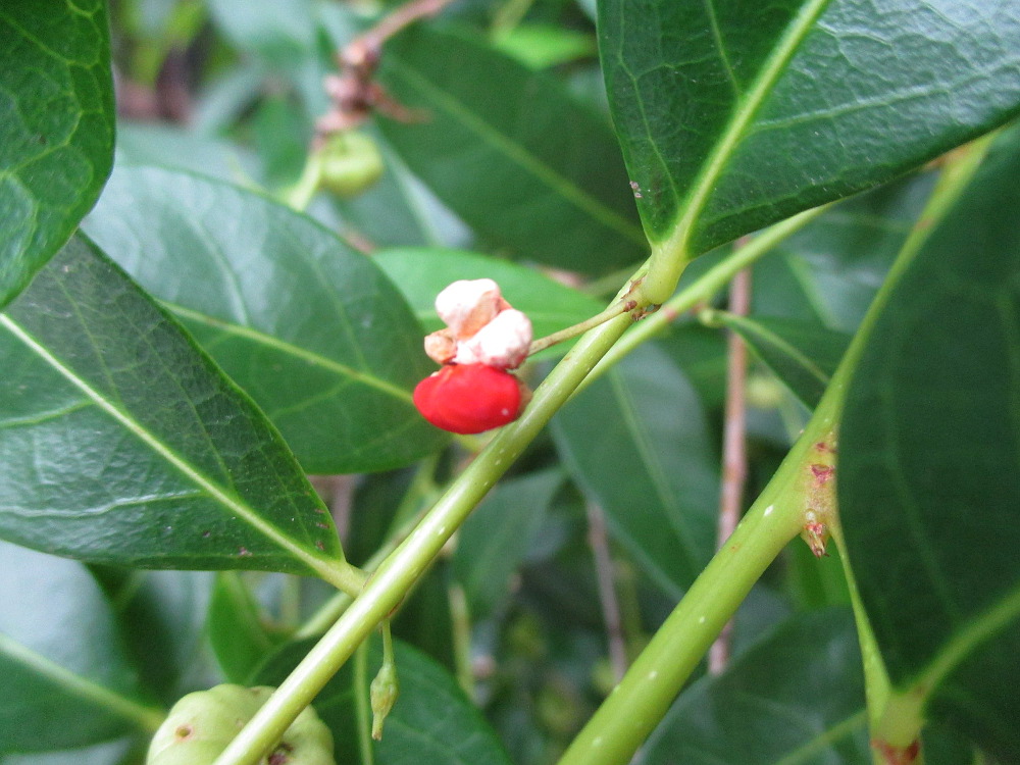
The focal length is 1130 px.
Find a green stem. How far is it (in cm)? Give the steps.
Position in the image: (704, 288)
Endpoints: (581, 386), (830, 204)
Size in the image = sqrt((830 - 581)**2 + (386 - 204)**2) = 308 px
Physical size ~ 2.4 cm
Depth = focal length * physical size / size in the image = 1130 * 2.4 / 308 = 8.8 cm
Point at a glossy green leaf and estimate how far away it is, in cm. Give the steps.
Position in the image: (278, 314)
Endpoints: (119, 170), (431, 449)
Size in the image = sqrt((431 - 119)**2 + (449 - 170)**2) = 419 px
Physical size ~ 2.8 cm
Depth = focal length * physical size / size in the image = 1130 * 2.8 / 419 = 7.6 cm
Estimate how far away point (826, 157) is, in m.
0.061
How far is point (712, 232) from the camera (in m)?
0.063
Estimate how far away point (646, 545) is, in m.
0.099
